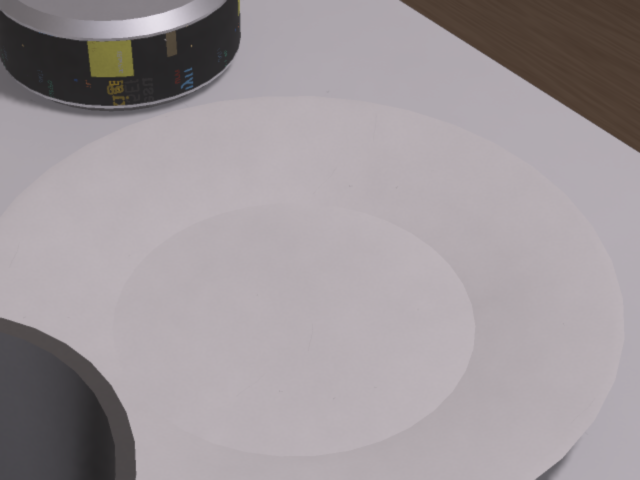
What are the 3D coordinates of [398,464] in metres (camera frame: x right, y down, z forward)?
(0.019, 0.054, 0.323)

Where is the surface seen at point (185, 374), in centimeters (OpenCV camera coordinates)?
(-3.5, 3.5, 35.3)

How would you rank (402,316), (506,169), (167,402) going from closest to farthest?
(167,402), (402,316), (506,169)

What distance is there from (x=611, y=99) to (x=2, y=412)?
5.994 feet

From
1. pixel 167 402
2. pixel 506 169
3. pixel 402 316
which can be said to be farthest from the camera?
pixel 506 169

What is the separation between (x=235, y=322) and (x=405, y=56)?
15.1 centimetres

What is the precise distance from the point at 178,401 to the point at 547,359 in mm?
96

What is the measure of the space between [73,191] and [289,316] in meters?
0.077

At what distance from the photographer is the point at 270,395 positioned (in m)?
0.347

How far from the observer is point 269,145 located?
1.366 ft

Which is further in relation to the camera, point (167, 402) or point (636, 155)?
point (636, 155)

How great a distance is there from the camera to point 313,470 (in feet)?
1.065

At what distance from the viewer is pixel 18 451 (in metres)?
0.233

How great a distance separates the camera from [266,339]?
363mm

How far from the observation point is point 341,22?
49.4cm

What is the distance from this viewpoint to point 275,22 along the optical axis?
0.494 m

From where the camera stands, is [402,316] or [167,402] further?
[402,316]

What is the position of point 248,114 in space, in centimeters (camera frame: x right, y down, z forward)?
(-2.3, -4.0, 42.2)

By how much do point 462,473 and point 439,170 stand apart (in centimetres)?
11.9

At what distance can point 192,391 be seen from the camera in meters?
0.348

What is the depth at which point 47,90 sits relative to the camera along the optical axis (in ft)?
1.459

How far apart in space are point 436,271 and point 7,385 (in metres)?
0.183

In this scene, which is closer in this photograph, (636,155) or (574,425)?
(574,425)
